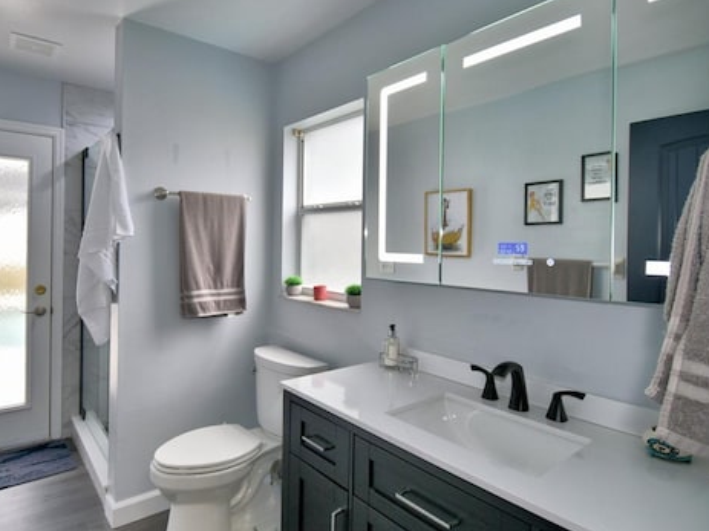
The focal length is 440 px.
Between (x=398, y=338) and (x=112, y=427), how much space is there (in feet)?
5.06

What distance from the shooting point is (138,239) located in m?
2.16

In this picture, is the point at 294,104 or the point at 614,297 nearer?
the point at 614,297

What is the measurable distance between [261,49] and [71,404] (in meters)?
2.81

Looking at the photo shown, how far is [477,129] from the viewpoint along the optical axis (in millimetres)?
1536

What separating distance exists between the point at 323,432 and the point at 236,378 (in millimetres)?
1270

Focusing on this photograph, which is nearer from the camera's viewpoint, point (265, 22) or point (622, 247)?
point (622, 247)

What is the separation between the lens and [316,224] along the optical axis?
258 cm

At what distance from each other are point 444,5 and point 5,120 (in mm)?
2860

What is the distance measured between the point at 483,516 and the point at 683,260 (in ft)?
2.25

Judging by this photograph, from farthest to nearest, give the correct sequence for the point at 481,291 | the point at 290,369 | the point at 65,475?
the point at 65,475 > the point at 290,369 > the point at 481,291

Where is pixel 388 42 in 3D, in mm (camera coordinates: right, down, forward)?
(145, -1015, 1958)

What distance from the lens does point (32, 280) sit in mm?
2834

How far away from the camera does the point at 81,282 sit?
2.12 metres

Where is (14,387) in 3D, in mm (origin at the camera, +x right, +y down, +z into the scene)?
(-2348, 844, 2829)

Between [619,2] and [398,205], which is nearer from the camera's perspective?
[619,2]

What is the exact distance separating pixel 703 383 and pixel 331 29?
2.13 meters

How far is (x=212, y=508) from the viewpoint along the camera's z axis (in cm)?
193

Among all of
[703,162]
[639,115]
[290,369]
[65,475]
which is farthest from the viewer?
[65,475]

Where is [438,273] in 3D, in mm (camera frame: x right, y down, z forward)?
(303, 26, 1656)

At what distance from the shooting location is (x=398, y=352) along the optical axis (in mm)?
1867

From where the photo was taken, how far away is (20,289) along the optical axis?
2809 mm

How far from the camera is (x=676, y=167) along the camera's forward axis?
1.16 meters
